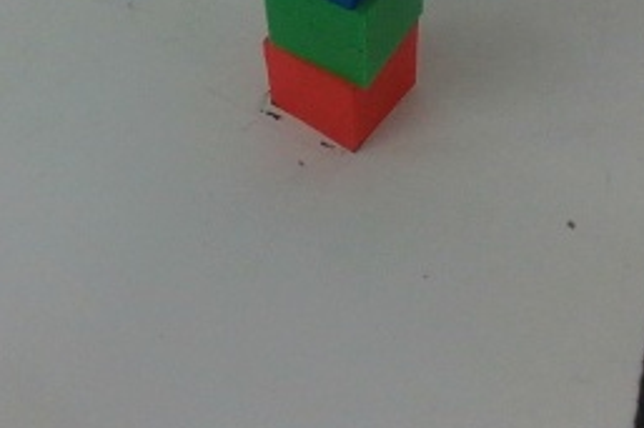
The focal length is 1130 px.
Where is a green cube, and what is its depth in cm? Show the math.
Location: (344, 38)
Edge pixels: (272, 38), (422, 5)
Size in pixels = sqrt((422 - 272)^2 + (38 - 5)^2) = 154 px
True size ≈ 6.5 cm
Distance = focal length * true size / size in pixels = 1130 * 6.5 / 154 = 47.7 cm
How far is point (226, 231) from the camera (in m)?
0.506
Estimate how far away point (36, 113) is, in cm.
55.3
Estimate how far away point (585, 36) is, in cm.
54.7
